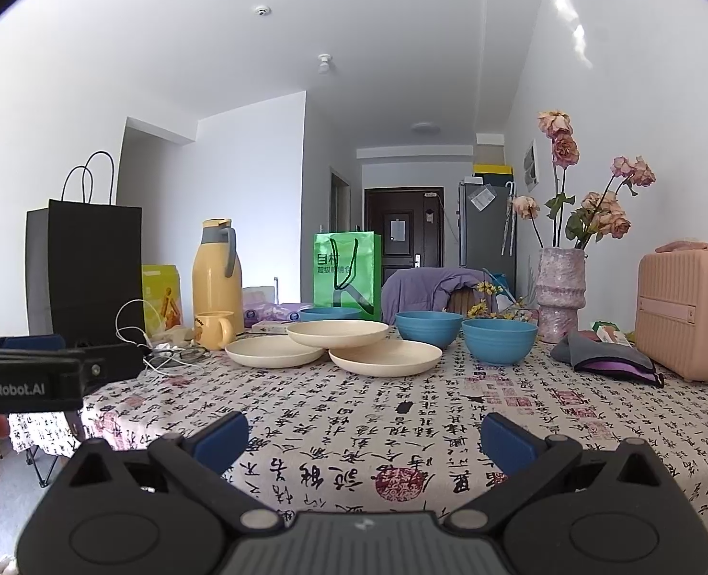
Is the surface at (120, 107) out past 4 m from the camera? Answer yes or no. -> No.
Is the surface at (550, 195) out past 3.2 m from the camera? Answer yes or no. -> No.
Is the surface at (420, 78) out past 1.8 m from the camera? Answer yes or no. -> Yes.
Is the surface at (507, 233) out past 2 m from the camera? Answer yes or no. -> Yes.
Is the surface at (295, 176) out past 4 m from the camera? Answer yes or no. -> No.
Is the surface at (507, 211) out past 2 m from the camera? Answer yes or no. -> Yes.
